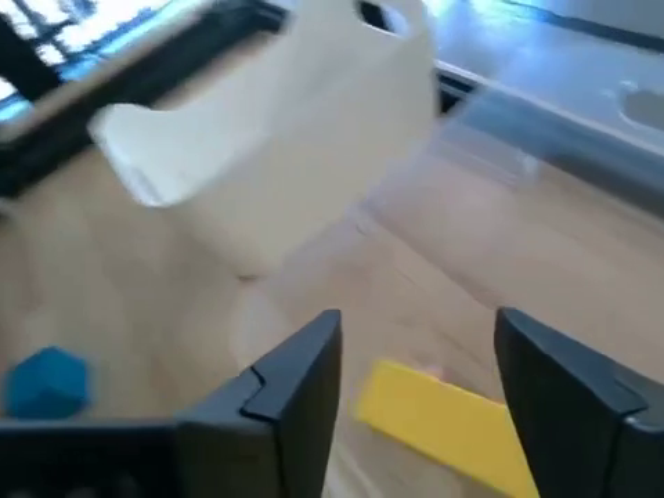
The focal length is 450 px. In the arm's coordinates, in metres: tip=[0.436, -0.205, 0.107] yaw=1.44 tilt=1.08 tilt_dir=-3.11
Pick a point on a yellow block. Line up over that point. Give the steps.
Yellow block: at (453, 423)
Spot straight below the gripper: (473, 440)
Error right in the picture ≈ -0.008 m
Error up in the picture ≈ 0.007 m
Picture right, in the arm's axes = (cos(yaw), sin(yaw)) = (cos(1.44), sin(1.44)) = (0.130, 0.991)
Picture up, in the arm's axes = (-sin(yaw), cos(yaw)) = (-0.991, 0.130)
Move = error right · picture right + error up · picture up = -0.008 · (0.130, 0.991) + 0.007 · (-0.991, 0.130) = (-0.008, -0.007) m
Goal = tip + move = (0.436, -0.205) + (-0.008, -0.007) = (0.428, -0.212) m
Distance to move = √((-0.008)² + (-0.007)²) = 0.011 m
Lined up already (within 0.02 m)? 0.011 < 0.02, so yes
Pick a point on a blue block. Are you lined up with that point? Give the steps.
Blue block: at (47, 381)
Spot straight below the gripper: (473, 440)
Error right in the picture ≈ -0.227 m
Error up in the picture ≈ 0.046 m
Picture right, in the arm's axes = (cos(yaw), sin(yaw)) = (cos(1.44), sin(1.44)) = (0.130, 0.991)
Picture up, in the arm's axes = (-sin(yaw), cos(yaw)) = (-0.991, 0.130)
Move = error right · picture right + error up · picture up = -0.227 · (0.130, 0.991) + 0.046 · (-0.991, 0.130) = (-0.075, -0.219) m
Goal = tip + move = (0.436, -0.205) + (-0.075, -0.219) = (0.361, -0.424) m
Distance to move = √((-0.075)² + (-0.219)²) = 0.231 m
Lined up (within 0.02 m)? 0.231 ≥ 0.02, so no
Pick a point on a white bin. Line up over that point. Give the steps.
White bin: at (256, 159)
Spot straight below the gripper: (473, 440)
Error right in the picture ≈ -0.084 m
Error up in the picture ≈ 0.125 m
Picture right, in the arm's axes = (cos(yaw), sin(yaw)) = (cos(1.44), sin(1.44)) = (0.130, 0.991)
Picture up, in the arm's axes = (-sin(yaw), cos(yaw)) = (-0.991, 0.130)
Move = error right · picture right + error up · picture up = -0.084 · (0.130, 0.991) + 0.125 · (-0.991, 0.130) = (-0.135, -0.067) m
Goal = tip + move = (0.436, -0.205) + (-0.135, -0.067) = (0.301, -0.272) m
Distance to move = √((-0.135)² + (-0.067)²) = 0.151 m
Lined up already (within 0.02 m)? 0.151 ≥ 0.02, so no
